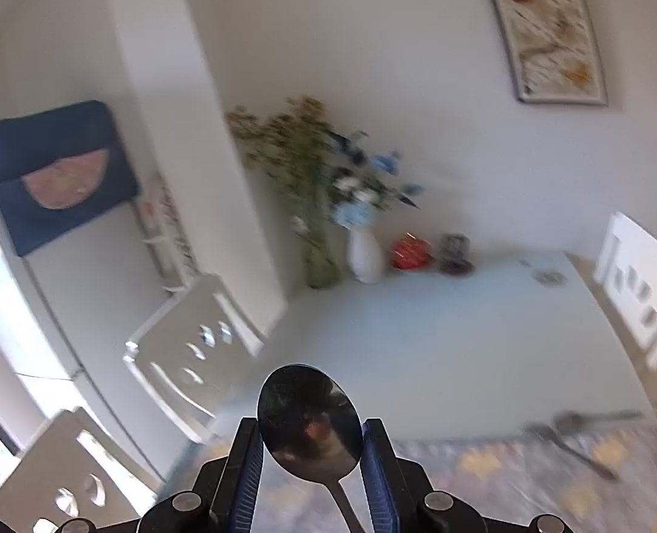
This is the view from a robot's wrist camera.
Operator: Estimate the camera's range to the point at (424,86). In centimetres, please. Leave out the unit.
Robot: 87.9
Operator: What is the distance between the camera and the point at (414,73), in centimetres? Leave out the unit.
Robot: 87.0
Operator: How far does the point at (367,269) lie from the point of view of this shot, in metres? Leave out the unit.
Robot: 1.020
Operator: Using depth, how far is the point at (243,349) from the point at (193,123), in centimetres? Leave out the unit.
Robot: 61.1
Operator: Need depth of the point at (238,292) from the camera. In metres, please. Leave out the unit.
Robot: 1.061
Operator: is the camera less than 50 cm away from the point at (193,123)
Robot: No.
